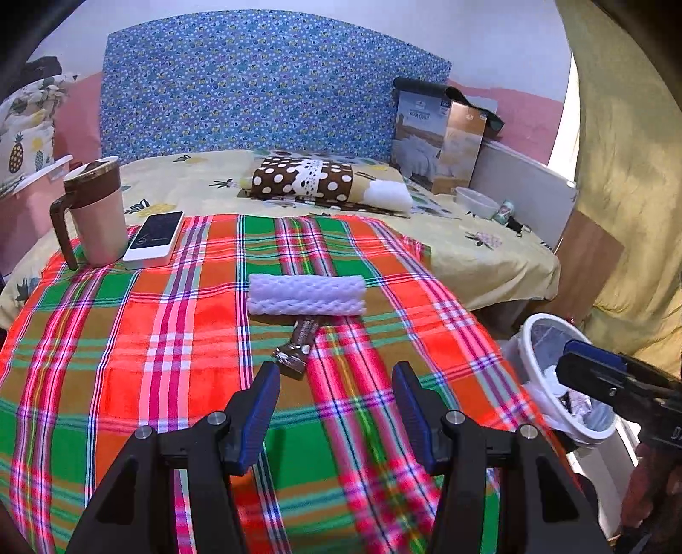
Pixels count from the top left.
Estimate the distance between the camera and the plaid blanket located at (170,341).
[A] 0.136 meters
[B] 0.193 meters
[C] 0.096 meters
[B] 0.193 meters
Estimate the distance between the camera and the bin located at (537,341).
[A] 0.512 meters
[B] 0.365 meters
[B] 0.365 meters
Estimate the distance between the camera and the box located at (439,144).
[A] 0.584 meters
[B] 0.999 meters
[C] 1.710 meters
[B] 0.999 meters
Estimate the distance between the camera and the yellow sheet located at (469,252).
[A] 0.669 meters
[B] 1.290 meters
[A] 0.669 meters
